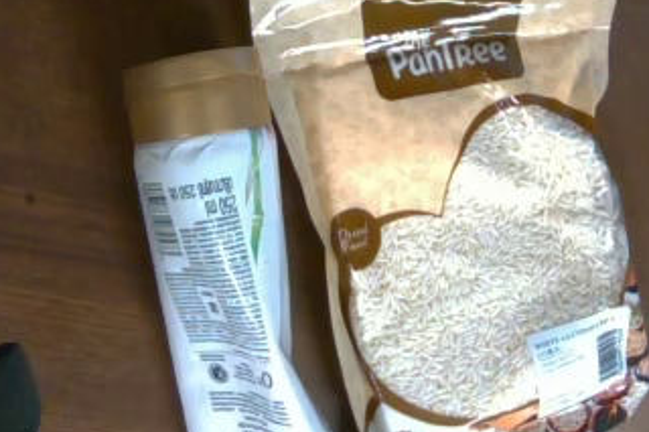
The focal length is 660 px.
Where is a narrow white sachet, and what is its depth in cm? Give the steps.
Location: (213, 307)
Edges: (163, 308), (289, 277)
Apparent span = √((289 − 163)² + (308 − 277)²) = 130 px
Actual span ≈ 4.6 cm
Depth = focal length × actual span / apparent span = 660 × 4.6 / 130 = 23.4 cm
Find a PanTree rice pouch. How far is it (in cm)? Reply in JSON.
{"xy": [467, 224], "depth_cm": 27.4}
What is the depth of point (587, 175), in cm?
28.6
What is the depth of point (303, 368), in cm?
27.0
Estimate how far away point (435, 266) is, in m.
0.269
